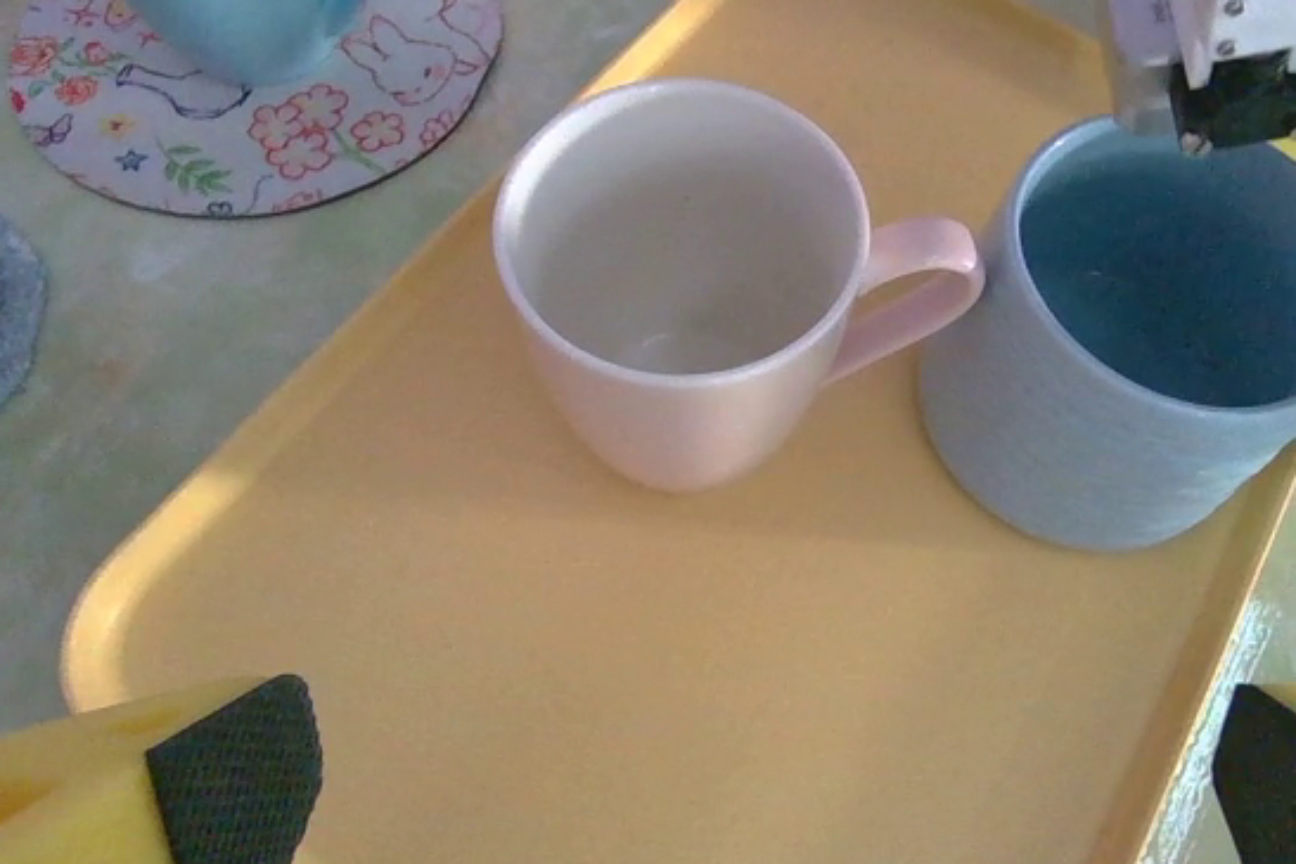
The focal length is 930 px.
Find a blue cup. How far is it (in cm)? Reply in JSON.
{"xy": [1178, 344], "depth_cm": 30.0}
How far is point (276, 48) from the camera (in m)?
0.332
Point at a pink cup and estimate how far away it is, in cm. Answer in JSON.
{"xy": [681, 297], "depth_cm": 28.4}
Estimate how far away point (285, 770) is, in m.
0.095
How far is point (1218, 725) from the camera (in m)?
0.256
